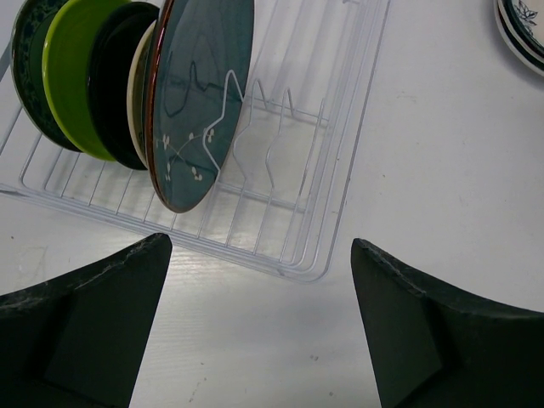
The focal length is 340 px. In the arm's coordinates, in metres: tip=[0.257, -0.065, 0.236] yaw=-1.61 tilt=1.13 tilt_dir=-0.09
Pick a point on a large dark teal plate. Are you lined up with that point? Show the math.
Large dark teal plate: at (200, 93)
Going straight down, the gripper lands at: (244, 271)
Error right in the image: about -0.041 m
Error up in the image: about 0.128 m
Image right, in the arm's axes = (cos(yaw), sin(yaw)) = (cos(-1.61), sin(-1.61)) = (-0.039, -0.999)
Image up, in the arm's axes = (-sin(yaw), cos(yaw)) = (0.999, -0.039)
Move = error right * image right + error up * image up = -0.041 * (-0.039, -0.999) + 0.128 * (0.999, -0.039) = (0.129, 0.036) m
New position = tip + move = (0.257, -0.065) + (0.129, 0.036) = (0.386, -0.029) m
Length of the move = sqrt(0.129^2 + 0.036^2) = 0.134 m
Lined up (within 0.02 m)? 0.134 >= 0.02, so no
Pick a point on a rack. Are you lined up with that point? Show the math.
Rack: at (323, 195)
Going straight down, the gripper lands at: (244, 271)
Error right in the image: about 0.090 m
Error up in the image: about 0.088 m
Image right, in the arm's axes = (cos(yaw), sin(yaw)) = (cos(-1.61), sin(-1.61)) = (-0.039, -0.999)
Image up, in the arm's axes = (-sin(yaw), cos(yaw)) = (0.999, -0.039)
Move = error right * image right + error up * image up = 0.090 * (-0.039, -0.999) + 0.088 * (0.999, -0.039) = (0.084, -0.093) m
New position = tip + move = (0.257, -0.065) + (0.084, -0.093) = (0.341, -0.158) m
Length of the move = sqrt(0.084^2 + (-0.093)^2) = 0.125 m
Lined up (within 0.02 m)? 0.125 >= 0.02, so no
